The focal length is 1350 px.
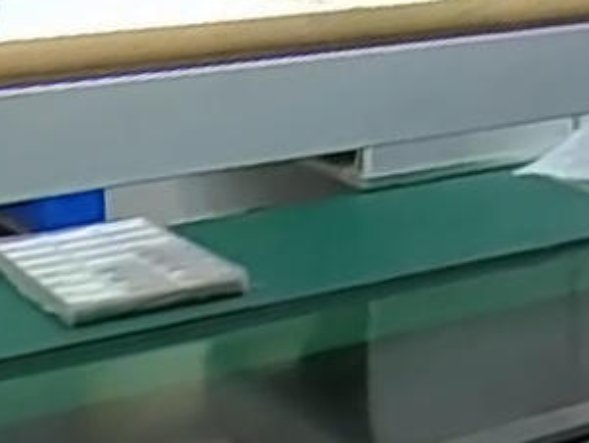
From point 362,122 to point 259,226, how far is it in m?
1.587

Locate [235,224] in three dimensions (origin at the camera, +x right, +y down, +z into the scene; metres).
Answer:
(-0.097, 0.005, 2.212)

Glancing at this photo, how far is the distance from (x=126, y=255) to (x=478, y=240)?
2.082 feet

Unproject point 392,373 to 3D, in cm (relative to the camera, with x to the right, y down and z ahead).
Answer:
(16.8, 26.2, 233.6)

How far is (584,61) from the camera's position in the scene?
676 millimetres

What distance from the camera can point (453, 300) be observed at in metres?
2.273

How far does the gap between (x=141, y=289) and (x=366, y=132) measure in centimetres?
103.5

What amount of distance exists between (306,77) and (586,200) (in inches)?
59.00

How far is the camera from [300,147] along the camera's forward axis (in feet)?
1.893

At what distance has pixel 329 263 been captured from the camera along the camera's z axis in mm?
2199

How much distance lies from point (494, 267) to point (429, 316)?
0.470 feet

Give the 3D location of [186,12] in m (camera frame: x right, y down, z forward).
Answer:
(-0.048, -0.092, 0.596)

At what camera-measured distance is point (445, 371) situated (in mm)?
2359

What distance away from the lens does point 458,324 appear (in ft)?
7.623

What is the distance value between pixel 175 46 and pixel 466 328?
187.3 cm

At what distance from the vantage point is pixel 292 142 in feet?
1.889

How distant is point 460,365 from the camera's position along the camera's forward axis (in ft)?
7.747

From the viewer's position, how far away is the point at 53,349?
156.0 cm
